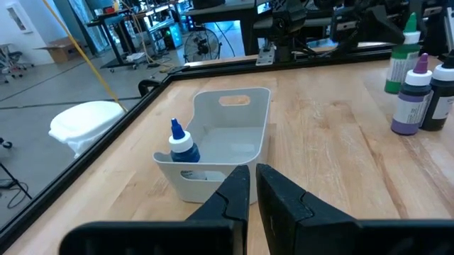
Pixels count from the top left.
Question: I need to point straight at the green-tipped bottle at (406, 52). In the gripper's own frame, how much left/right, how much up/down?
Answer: 263 mm to the right; 50 mm up

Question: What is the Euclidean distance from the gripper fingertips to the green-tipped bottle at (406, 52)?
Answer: roughly 385 mm

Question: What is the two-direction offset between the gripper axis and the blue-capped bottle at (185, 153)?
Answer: 63 mm to the left; 66 mm down

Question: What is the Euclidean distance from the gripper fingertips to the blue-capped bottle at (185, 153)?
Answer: roughly 180 mm

